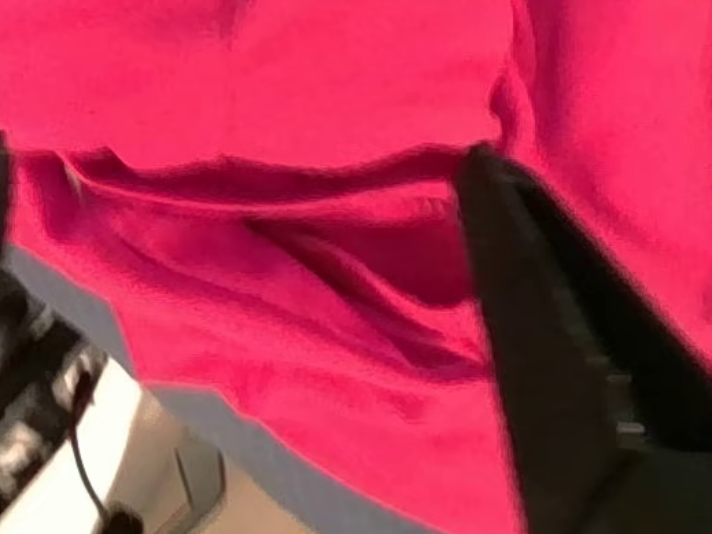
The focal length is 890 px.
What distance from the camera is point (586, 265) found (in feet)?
0.341

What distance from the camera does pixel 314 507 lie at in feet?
0.974

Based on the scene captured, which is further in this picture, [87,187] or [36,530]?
[36,530]

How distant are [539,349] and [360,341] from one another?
0.124 metres

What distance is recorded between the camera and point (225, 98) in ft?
0.627

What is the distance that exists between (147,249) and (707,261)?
0.428 ft

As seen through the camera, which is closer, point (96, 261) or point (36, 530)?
point (96, 261)

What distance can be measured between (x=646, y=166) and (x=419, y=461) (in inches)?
3.71

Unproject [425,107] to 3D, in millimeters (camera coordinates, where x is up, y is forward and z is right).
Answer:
(35, 200, 15)

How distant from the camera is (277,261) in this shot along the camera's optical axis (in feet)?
0.722

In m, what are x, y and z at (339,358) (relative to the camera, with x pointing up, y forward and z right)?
(-0.022, 0.221, -0.005)

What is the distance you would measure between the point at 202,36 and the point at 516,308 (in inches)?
4.15

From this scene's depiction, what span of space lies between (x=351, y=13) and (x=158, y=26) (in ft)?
0.135

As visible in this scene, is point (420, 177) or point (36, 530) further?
point (36, 530)

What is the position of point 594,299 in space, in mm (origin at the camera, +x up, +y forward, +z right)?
(-3, 101, 24)

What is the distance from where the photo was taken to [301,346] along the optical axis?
0.219m

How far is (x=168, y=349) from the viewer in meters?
0.230

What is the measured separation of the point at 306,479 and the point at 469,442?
0.216ft

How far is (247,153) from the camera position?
0.656 feet

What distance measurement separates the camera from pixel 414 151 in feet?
0.680

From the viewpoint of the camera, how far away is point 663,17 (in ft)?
0.690
